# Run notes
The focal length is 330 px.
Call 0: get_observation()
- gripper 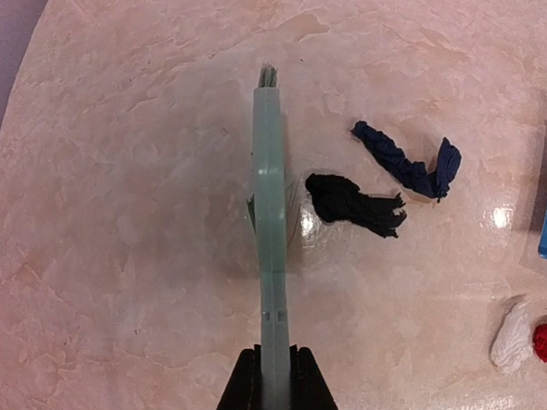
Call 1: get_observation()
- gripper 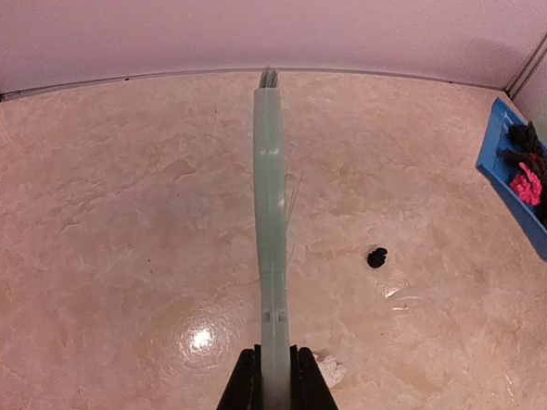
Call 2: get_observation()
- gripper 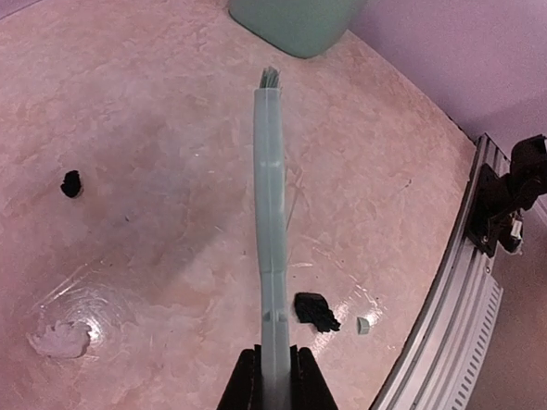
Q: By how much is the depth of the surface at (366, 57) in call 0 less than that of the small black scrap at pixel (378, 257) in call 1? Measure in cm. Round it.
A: 12
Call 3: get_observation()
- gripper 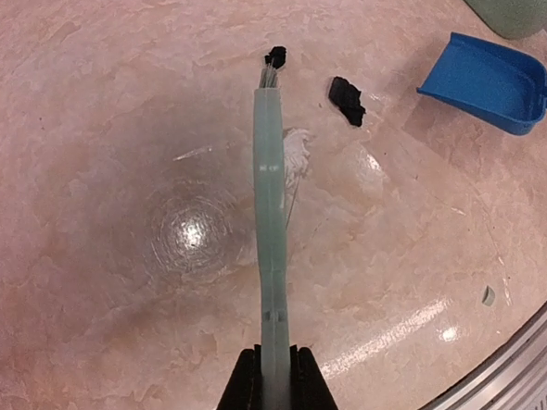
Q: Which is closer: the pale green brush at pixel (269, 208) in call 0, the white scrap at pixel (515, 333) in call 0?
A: pale green brush
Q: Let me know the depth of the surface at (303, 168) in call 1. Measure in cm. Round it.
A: 41
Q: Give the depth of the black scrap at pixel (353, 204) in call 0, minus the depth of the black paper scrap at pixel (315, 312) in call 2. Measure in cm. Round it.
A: -9
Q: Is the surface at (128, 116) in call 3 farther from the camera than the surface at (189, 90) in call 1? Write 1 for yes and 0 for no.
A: 0
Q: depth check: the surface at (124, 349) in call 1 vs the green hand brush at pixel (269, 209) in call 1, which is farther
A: surface at (124, 349) in call 1
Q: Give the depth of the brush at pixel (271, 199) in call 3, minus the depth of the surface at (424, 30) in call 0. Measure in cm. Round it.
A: -12
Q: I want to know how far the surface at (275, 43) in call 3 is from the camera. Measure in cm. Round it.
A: 31
